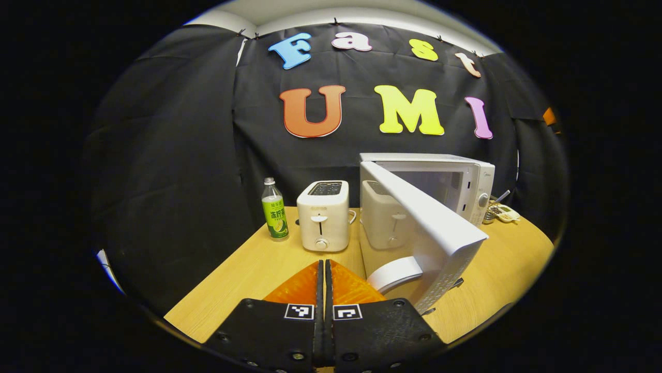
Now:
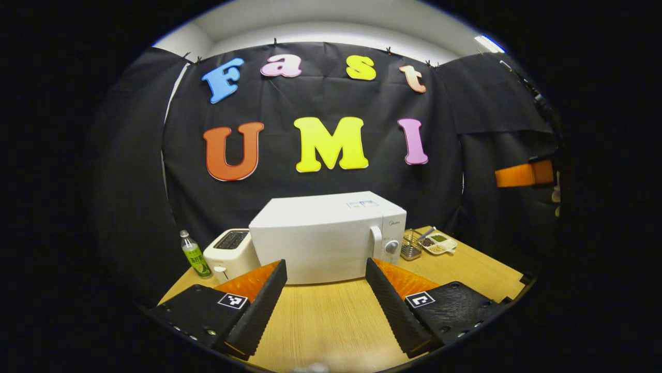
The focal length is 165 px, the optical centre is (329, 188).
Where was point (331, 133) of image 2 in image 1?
[409, 101]
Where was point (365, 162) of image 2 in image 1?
[441, 130]
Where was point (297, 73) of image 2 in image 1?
[368, 48]
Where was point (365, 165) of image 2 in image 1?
[441, 132]
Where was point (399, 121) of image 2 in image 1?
[466, 98]
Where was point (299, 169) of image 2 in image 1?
[382, 129]
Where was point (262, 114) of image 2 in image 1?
[341, 79]
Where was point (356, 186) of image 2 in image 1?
[435, 151]
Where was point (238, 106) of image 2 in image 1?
[315, 72]
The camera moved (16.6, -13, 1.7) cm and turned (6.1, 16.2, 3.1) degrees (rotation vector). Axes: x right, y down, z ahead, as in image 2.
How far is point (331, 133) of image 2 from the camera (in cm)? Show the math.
Same point in image 1: (409, 101)
Lens distortion: too large to triangulate
Depth by eye ≈ 77.1 cm
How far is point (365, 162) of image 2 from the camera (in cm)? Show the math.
Same point in image 1: (441, 130)
Lens distortion: too large to triangulate
Depth by eye ≈ 80.8 cm
